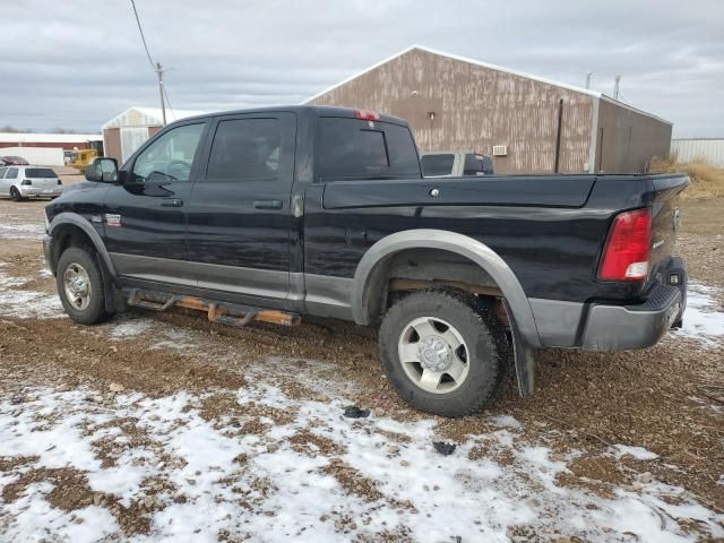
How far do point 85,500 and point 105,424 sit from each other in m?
0.85

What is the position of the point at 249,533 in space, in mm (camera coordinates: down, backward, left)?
(1158, -2615, 498)

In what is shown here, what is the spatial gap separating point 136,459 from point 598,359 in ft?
11.7

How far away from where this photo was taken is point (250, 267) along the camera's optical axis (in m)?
4.43

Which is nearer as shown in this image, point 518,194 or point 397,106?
point 518,194

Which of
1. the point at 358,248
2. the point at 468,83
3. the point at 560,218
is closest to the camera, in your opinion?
the point at 560,218

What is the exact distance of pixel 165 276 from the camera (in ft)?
16.7

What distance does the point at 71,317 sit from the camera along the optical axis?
19.4 ft

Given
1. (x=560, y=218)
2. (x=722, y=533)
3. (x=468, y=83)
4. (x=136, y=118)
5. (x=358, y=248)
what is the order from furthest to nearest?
1. (x=136, y=118)
2. (x=468, y=83)
3. (x=358, y=248)
4. (x=560, y=218)
5. (x=722, y=533)

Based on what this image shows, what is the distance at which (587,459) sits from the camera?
325 centimetres

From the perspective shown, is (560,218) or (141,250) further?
(141,250)

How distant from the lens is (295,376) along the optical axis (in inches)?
177

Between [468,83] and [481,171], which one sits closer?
[481,171]

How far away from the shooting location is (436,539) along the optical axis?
258 centimetres

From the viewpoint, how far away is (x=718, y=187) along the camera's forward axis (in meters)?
26.8

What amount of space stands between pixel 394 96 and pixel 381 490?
2706 centimetres

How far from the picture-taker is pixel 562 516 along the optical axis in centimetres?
274

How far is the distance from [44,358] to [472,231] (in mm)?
3723

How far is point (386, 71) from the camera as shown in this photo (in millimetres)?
28125

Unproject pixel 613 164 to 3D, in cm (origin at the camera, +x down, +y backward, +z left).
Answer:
(-506, -2798, -1191)

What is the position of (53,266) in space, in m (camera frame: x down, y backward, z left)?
(-0.05, -6.00, 3.13)

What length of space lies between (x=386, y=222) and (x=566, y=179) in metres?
1.11

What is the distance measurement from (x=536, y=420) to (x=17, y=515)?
9.50ft
